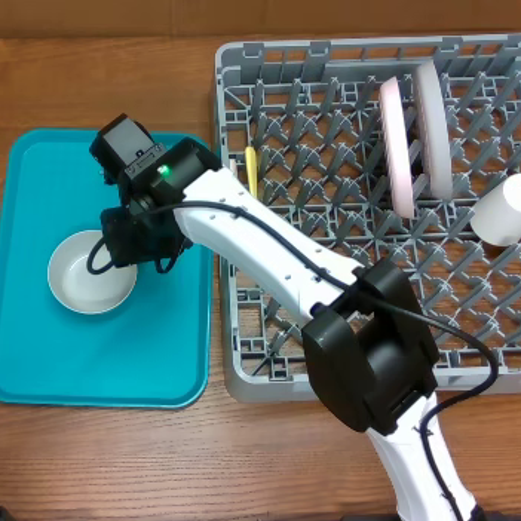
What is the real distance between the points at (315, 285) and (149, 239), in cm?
27.5
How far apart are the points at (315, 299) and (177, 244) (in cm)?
31.1
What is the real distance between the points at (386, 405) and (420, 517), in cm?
18.2
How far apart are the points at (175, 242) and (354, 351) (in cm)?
34.1
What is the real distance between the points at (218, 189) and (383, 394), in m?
0.222
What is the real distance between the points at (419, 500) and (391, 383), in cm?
16.3
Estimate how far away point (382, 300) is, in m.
0.555
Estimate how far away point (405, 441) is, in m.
0.579
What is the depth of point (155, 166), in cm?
63.6
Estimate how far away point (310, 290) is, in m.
0.525
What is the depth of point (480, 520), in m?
0.675
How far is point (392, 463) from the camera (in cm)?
61.6
